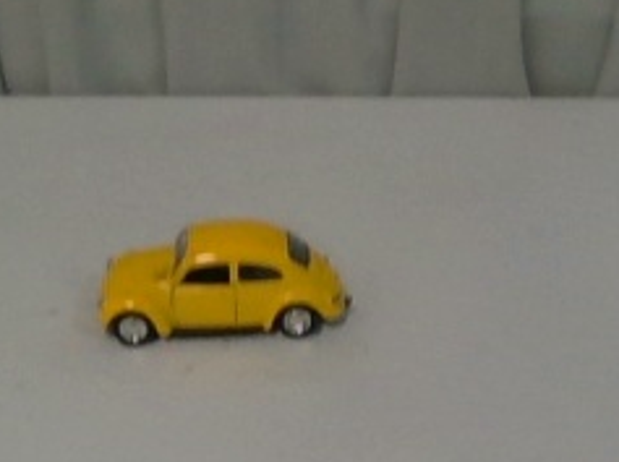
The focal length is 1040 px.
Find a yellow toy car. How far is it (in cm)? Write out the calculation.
Position in the image: (231, 275)
Opposite edges: (103, 287), (335, 273)
Span in the image = sqrt((335 - 103)^2 + (287 - 273)^2) = 232 px
True span ≈ 10.4 cm
Distance = focal length * true span / span in the image = 1040 * 10.4 / 232 = 46.6 cm
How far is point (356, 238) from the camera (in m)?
0.54
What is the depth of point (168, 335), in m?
0.48
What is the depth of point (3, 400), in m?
0.43
